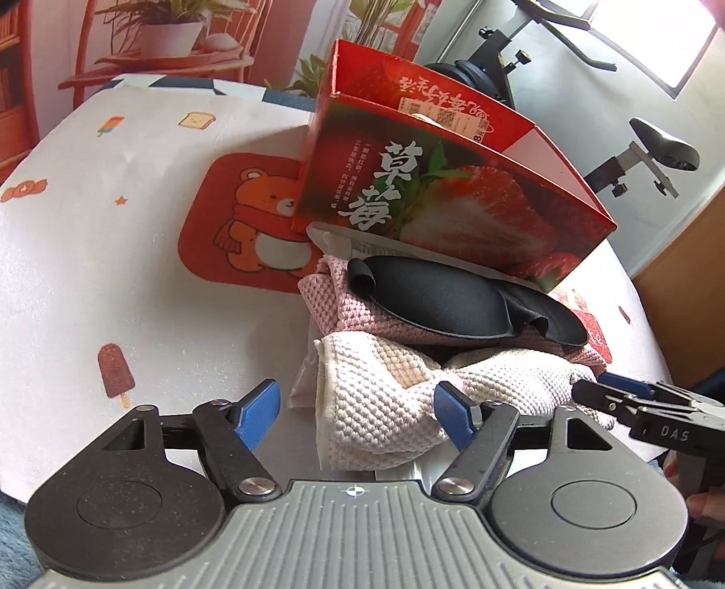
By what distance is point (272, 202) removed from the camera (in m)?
0.301

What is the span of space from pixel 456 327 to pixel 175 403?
0.576ft

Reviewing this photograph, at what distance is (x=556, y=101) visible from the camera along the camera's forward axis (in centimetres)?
97.6

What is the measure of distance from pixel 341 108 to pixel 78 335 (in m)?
0.234

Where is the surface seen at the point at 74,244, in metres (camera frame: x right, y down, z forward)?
(-0.231, -0.050, 0.202)

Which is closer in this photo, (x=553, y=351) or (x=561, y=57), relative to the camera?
(x=553, y=351)

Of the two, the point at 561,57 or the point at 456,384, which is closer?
the point at 456,384

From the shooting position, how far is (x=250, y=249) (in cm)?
26.2

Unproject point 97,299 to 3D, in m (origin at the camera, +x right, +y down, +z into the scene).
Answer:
(-0.185, -0.004, 0.190)

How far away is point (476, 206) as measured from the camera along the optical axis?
0.855ft

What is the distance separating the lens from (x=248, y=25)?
0.546 meters

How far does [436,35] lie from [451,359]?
153.7 cm

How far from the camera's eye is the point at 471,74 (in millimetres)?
955

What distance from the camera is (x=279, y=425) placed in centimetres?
19.5

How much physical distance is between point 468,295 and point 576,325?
0.144m

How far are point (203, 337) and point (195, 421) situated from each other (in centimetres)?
13.5

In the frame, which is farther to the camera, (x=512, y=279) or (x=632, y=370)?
(x=632, y=370)

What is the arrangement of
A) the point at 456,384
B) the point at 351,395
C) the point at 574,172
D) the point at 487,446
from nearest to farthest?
the point at 487,446 < the point at 351,395 < the point at 456,384 < the point at 574,172

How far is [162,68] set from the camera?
0.518 meters

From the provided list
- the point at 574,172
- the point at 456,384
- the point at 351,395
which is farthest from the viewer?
the point at 574,172

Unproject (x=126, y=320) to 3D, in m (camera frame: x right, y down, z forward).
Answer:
(-0.157, 0.010, 0.192)

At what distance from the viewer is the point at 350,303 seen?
18.9 cm
